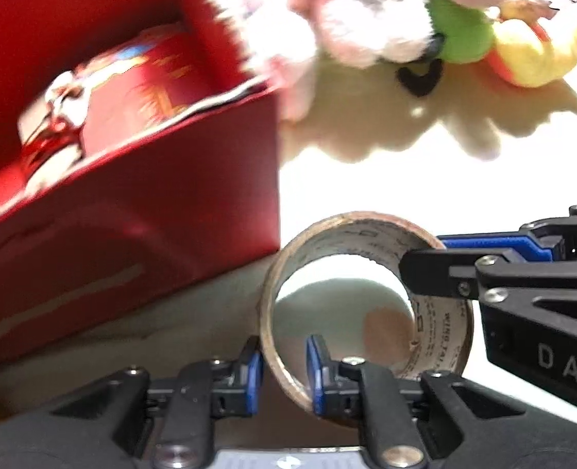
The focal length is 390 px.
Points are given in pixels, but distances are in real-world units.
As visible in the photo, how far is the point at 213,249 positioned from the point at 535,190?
8.90 inches

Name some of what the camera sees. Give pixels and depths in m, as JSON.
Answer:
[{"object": "glossy red packet", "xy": [136, 83], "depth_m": 0.205}]

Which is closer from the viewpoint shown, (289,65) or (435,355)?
(435,355)

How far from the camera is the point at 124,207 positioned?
0.366 feet

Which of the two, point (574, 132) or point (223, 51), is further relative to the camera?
point (574, 132)

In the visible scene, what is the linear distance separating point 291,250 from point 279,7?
0.158 m

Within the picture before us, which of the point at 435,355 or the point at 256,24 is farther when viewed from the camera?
the point at 256,24

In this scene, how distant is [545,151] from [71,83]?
1.129 ft

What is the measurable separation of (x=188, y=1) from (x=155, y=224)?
13.2cm

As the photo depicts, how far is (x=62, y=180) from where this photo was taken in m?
0.088

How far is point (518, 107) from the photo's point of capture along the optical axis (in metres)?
0.263

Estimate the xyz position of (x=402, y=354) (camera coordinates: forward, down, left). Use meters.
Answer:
(0.196, 0.065, -0.062)

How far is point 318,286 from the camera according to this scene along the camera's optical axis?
8.28 inches

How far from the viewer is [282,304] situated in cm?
20.7

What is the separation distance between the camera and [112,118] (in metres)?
0.194

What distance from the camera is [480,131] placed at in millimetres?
252

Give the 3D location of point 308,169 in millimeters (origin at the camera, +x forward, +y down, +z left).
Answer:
(237, -41, -12)

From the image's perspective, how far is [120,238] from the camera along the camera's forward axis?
126mm
